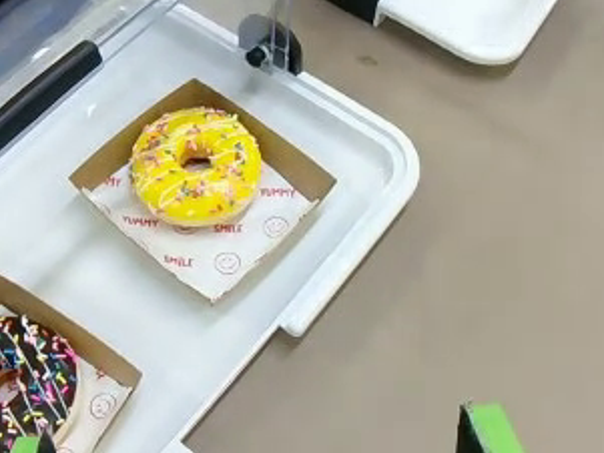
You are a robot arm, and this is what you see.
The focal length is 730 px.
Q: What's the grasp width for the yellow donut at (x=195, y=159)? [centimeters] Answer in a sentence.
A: The yellow donut at (x=195, y=159) measures 9.0 cm across.
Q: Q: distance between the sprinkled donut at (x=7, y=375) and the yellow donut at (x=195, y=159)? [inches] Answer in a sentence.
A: The segment joining the sprinkled donut at (x=7, y=375) and the yellow donut at (x=195, y=159) has a length of 7.9 in.
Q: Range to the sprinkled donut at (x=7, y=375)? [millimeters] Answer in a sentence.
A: Seen from the camera, the sprinkled donut at (x=7, y=375) lies at a depth of 421 mm.
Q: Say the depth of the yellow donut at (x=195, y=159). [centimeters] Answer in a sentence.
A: In camera coordinates, the yellow donut at (x=195, y=159) has a depth of 51.7 cm.
